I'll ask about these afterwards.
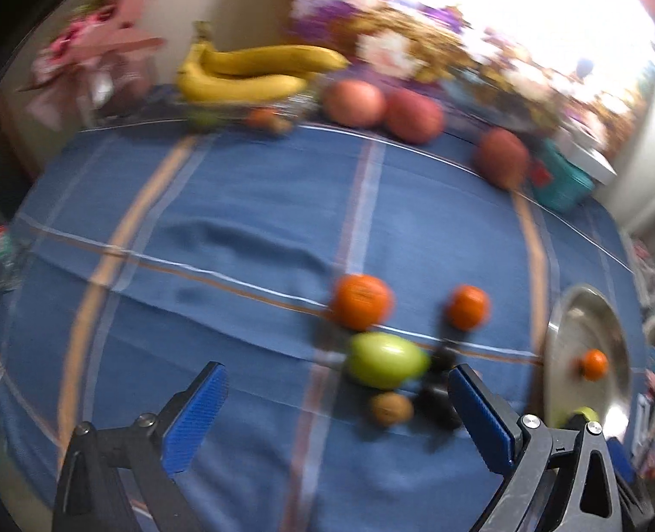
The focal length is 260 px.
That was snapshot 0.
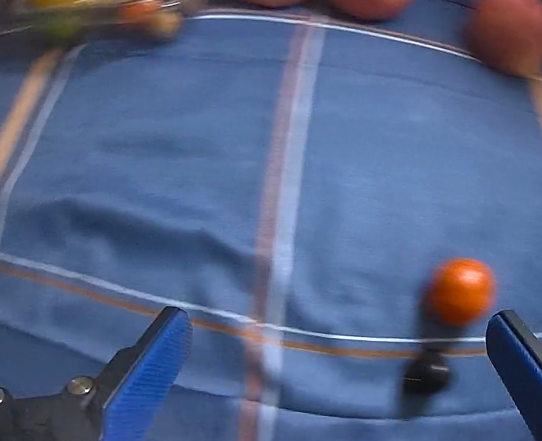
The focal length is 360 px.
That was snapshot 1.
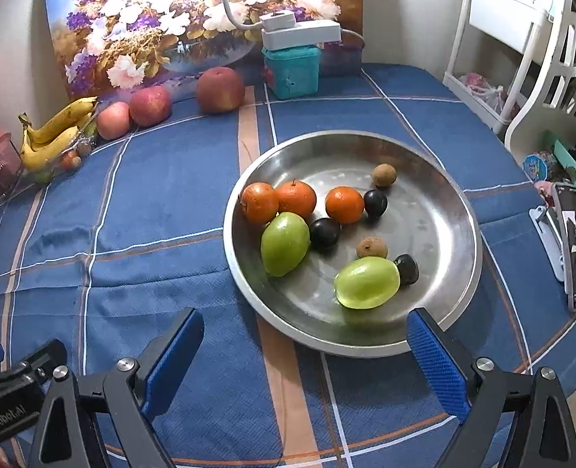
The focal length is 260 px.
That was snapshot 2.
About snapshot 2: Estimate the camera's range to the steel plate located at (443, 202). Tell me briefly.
About 23.6 centimetres.
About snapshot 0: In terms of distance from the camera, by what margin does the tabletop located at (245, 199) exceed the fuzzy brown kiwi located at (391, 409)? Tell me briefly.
By about 9.2 centimetres.
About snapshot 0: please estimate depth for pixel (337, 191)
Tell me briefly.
Approximately 25.0 centimetres.
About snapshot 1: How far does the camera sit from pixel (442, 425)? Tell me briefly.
Somewhere near 15.5 centimetres.
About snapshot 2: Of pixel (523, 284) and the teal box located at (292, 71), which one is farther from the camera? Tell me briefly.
The teal box located at (292, 71).
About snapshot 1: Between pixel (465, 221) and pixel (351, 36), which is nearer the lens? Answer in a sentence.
Pixel (465, 221) is nearer the lens.
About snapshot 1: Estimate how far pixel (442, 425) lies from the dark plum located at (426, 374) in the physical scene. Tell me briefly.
approx 4.2 centimetres
